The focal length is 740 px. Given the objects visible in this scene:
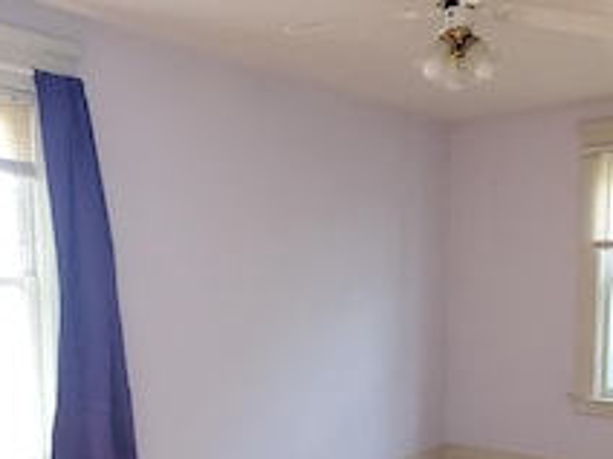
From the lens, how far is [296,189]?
4.10m

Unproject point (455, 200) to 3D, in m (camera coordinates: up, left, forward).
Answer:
(0.18, -1.04, 5.05)

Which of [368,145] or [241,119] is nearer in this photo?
[241,119]

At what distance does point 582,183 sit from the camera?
441 cm

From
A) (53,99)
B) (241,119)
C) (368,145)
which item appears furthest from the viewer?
(368,145)

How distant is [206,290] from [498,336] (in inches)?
84.1

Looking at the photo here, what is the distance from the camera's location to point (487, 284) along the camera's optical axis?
4862 mm

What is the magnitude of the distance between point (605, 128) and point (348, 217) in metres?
1.60

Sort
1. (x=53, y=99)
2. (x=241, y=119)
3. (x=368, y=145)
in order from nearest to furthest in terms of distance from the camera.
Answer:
(x=53, y=99) → (x=241, y=119) → (x=368, y=145)

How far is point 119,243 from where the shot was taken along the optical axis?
3337 mm

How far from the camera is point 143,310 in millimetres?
3406

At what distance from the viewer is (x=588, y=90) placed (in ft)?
13.5

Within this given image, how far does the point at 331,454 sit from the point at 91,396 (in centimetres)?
167

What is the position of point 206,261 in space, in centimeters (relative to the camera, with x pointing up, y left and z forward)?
(-17, 46, 366)

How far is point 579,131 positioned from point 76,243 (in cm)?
297

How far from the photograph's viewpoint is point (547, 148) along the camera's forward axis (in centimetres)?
459

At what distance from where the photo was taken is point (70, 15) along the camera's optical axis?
10.6 ft

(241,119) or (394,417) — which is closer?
(241,119)

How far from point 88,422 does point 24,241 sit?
0.76m

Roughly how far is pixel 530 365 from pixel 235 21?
282 cm

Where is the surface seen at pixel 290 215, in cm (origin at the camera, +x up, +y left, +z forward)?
(6, 6, 406)

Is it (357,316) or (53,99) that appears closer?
(53,99)

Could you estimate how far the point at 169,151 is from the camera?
139 inches
